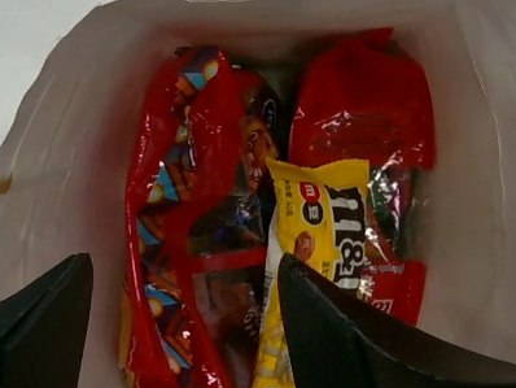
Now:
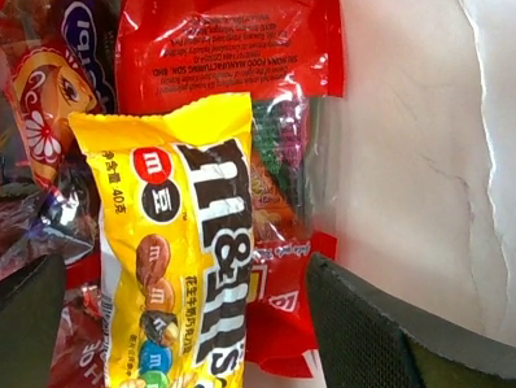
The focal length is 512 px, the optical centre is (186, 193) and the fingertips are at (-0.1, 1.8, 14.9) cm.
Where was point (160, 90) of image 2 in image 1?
[314, 152]
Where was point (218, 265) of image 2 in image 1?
[342, 260]
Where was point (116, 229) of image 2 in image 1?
[285, 224]
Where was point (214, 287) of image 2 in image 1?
[339, 273]
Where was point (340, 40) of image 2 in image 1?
[432, 134]
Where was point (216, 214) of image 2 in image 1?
[344, 228]
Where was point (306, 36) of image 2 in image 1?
[410, 129]
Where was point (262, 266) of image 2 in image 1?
[370, 276]
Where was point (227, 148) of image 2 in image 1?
[352, 191]
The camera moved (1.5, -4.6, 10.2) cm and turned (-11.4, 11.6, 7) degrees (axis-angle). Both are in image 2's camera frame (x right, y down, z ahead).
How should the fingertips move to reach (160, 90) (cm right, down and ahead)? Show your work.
In image 1: (314, 152)
Lens distortion: small
With the camera's turn undone = (314, 152) rotated by (11.4, -11.6, -7) degrees = (198, 40)
Parallax in y = 40 - 90 = -50 px
Pixels from centre = 40 - 193 = -153 px
Depth = (focal length × move down - pixels from centre × move ahead) / parallax = (512 × (-4.6) - (-153) × 10.2) / (-50) = (-2355.2 - (-1560.6)) / (-50) = -794.6 / (-50) = 15.9 cm
Right of the camera = (x - centre x) × depth / focal length = (160 - 186) × 15.9 / 512 = -0.8 cm
Down from the camera = (y - centre y) × depth / focal length = (90 - 193) × 15.9 / 512 = -3.2 cm
From the fingertips = (right, down, depth) - fingertips = (-0.8, -3.2, 15.9) - (-0.1, 1.8, 14.9) = (-0.7, -5.0, 1.0) cm
Between the fingers? no
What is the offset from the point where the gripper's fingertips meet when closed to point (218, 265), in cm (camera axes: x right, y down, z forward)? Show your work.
In image 1: (342, 260)
Lens distortion: small
With the camera's turn undone = (342, 260) rotated by (11.4, -11.6, -7) degrees = (234, 144)
Parallax in y = 144 - 265 = -121 px
Pixels from centre = 144 - 193 = -49 px
Depth = (focal length × move down - pixels from centre × move ahead) / parallax = (512 × (-4.6) - (-49) × 10.2) / (-121) = (-2355.2 - (-499.8)) / (-121) = -1855.4 / (-121) = 15.3 cm
Right of the camera = (x - centre x) × depth / focal length = (218 - 186) × 15.3 / 512 = 1.0 cm
Down from the camera = (y - centre y) × depth / focal length = (265 - 193) × 15.3 / 512 = 2.2 cm
From the fingertips = (right, down, depth) - fingertips = (1.0, 2.2, 15.3) - (-0.1, 1.8, 14.9) = (1.1, 0.4, 0.4) cm
Between the fingers? yes
